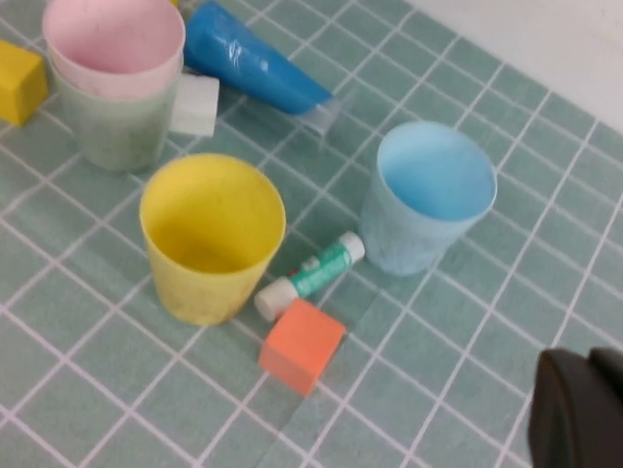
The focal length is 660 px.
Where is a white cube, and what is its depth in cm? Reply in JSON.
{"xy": [197, 105], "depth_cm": 48.0}
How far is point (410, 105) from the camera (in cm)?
57.0
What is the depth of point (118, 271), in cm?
42.3
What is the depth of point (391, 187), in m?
0.463
